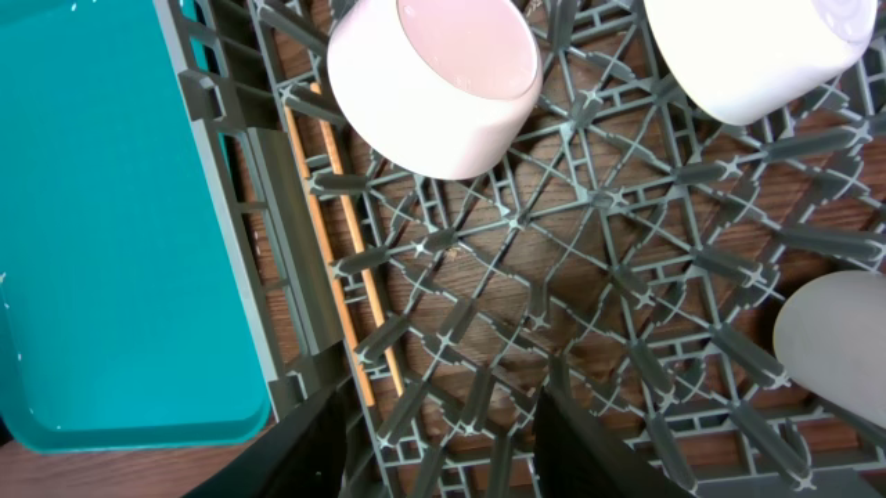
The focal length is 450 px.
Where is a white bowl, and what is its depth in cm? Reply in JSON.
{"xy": [435, 61], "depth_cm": 20.8}
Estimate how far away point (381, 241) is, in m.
0.333
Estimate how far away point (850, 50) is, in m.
0.182
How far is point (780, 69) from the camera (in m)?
0.190
